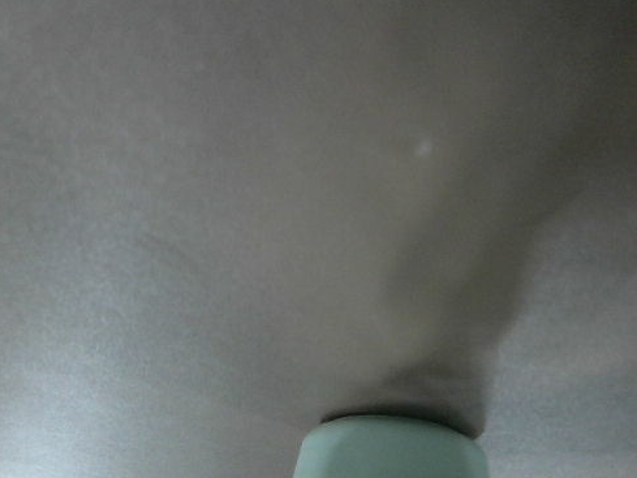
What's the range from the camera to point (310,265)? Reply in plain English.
The estimated depth of point (310,265) from the camera is 0.102 meters.
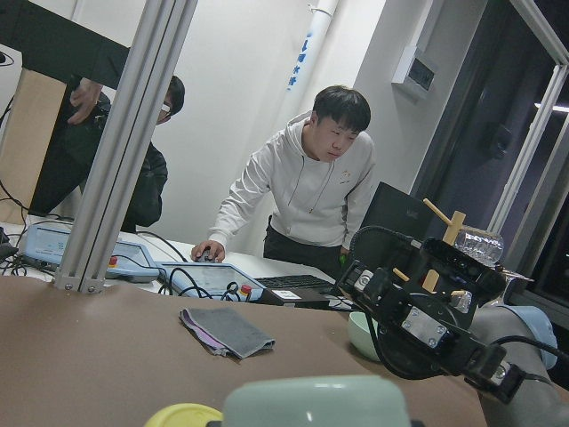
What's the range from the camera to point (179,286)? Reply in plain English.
The estimated depth of point (179,286) from the camera is 1.022 meters.
